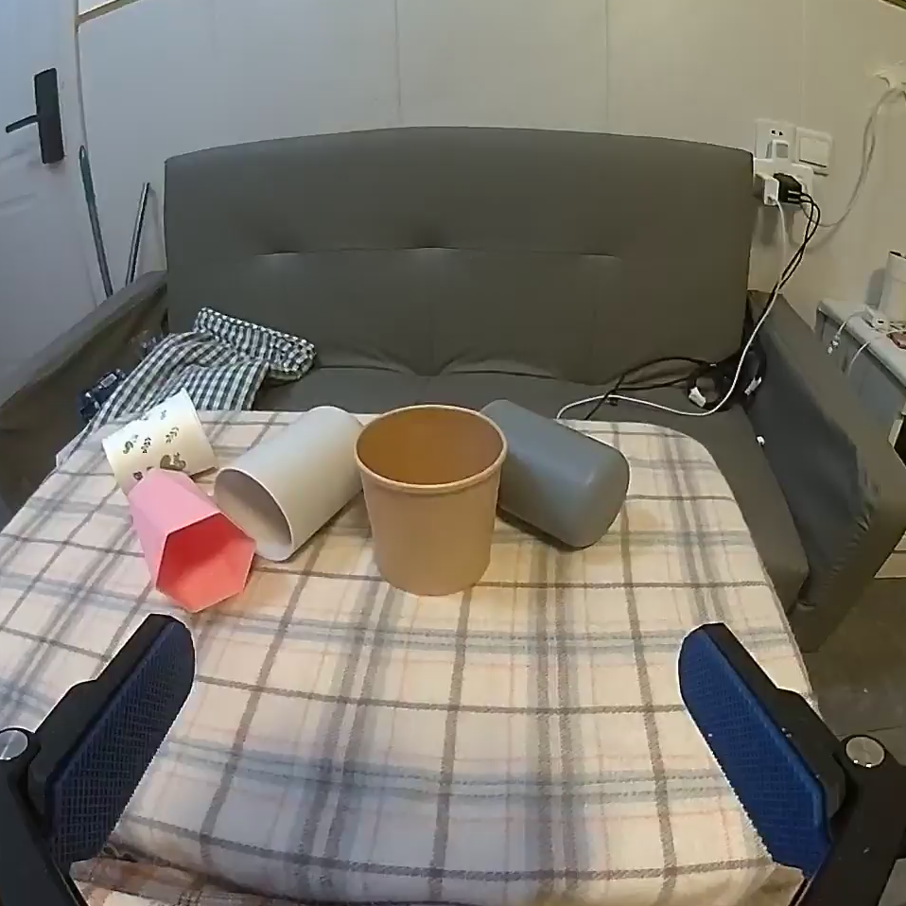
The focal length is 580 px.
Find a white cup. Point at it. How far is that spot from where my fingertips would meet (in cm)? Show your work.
Where the fingertips would meet: at (444, 614), depth ≈ 12.9 cm
White cup: at (300, 478), depth ≈ 34.9 cm
Ahead = object depth − fingertip depth = 34.9 − 12.9 = 22.0 cm
Right of the fingertips ≈ -8.6 cm
Down from the fingertips ≈ -2.2 cm
Straight-line distance = √(ahead² + right² + down²) = √(22.0² + (-8.6)² + (-2.2)²) = 23.7 cm
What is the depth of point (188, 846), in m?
0.20
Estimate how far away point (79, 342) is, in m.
0.92
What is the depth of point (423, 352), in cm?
105.9
